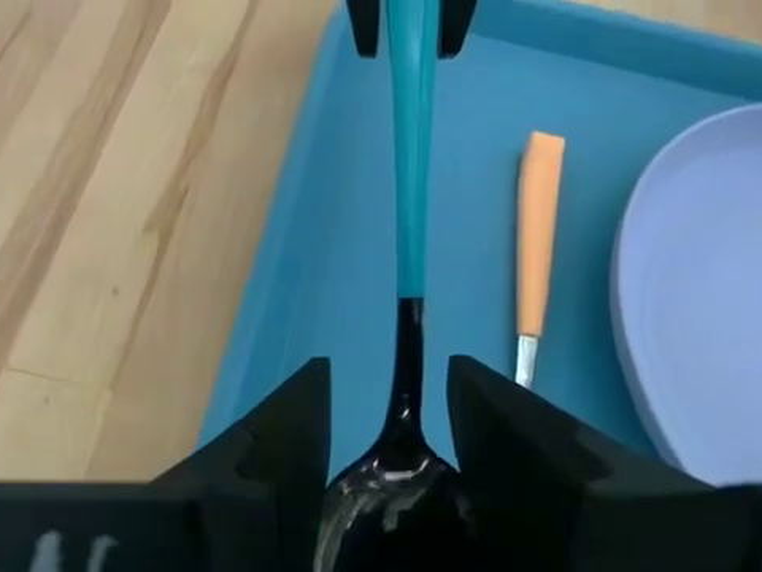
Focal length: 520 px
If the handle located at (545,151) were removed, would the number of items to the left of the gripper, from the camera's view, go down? No.
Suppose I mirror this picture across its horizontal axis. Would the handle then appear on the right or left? Right.
